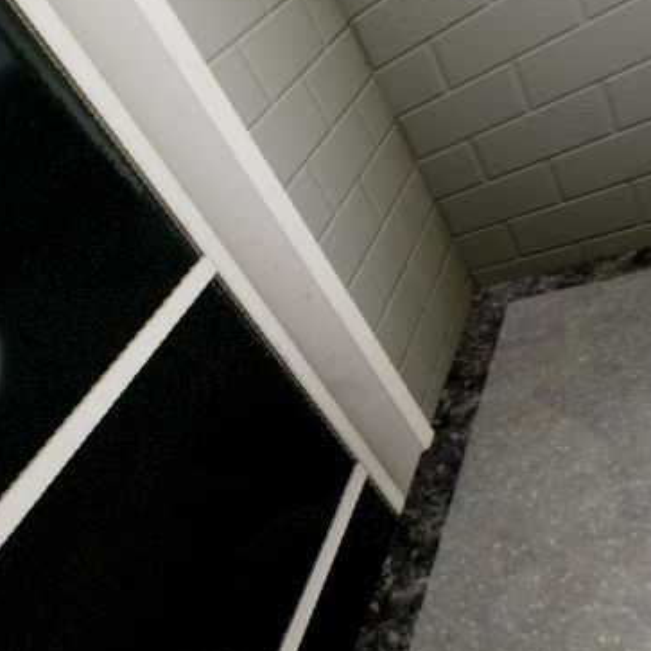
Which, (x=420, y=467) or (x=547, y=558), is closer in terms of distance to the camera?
(x=547, y=558)

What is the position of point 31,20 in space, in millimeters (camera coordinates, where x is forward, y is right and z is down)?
(1247, -619, -624)

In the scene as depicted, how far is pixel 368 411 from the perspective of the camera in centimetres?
180

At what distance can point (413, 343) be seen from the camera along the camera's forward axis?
1951 millimetres

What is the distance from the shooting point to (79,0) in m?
1.27

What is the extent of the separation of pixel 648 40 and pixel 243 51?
1.11m

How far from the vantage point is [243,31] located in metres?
1.54

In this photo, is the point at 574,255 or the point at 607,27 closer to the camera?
the point at 607,27

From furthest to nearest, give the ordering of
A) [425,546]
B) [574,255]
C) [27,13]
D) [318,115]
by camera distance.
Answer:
[574,255] → [318,115] → [425,546] → [27,13]

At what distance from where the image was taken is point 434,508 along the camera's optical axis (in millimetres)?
1640

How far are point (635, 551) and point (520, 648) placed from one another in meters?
0.33

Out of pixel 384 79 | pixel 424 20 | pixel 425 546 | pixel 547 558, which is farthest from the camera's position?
pixel 384 79

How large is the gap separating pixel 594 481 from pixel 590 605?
0.34 meters

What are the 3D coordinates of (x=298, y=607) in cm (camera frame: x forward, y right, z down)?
(151, -8, 79)

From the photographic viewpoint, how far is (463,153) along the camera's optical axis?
2.13 m

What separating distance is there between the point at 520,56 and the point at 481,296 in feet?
2.80

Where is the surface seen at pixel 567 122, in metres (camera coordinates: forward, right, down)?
(1.96, 0.74, -0.61)

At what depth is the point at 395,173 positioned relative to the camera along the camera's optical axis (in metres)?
2.07

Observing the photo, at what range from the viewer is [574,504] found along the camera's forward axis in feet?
4.71

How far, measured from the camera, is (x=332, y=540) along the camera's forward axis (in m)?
1.67

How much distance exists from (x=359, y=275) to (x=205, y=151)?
0.59 metres

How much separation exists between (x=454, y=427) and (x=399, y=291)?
48cm

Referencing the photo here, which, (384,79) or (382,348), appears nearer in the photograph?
(382,348)
